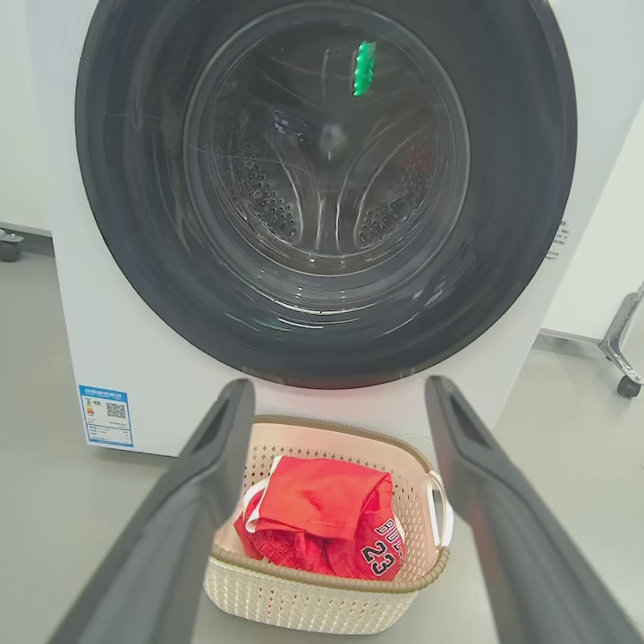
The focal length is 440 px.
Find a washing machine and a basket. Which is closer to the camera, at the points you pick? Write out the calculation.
Washing machine: at (329, 162), depth ~ 45.9 cm
Basket: at (301, 600), depth ~ 41.5 cm
Comparison: 41.5 < 45.9
Closer to the camera: basket
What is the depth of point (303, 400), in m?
0.579
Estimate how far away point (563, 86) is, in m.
0.352
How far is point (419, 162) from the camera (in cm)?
44.8
